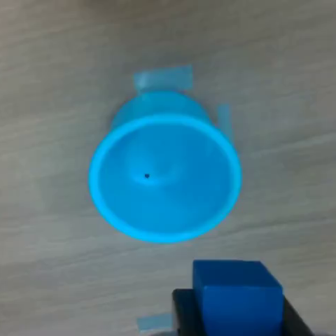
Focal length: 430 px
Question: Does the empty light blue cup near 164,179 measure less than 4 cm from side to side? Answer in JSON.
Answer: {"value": false}

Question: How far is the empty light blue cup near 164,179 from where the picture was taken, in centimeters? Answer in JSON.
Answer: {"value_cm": 35.3}

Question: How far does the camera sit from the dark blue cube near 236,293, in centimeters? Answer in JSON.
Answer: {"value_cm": 13.3}

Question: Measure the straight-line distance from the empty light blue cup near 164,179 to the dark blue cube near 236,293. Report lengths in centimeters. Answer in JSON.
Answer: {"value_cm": 22.3}

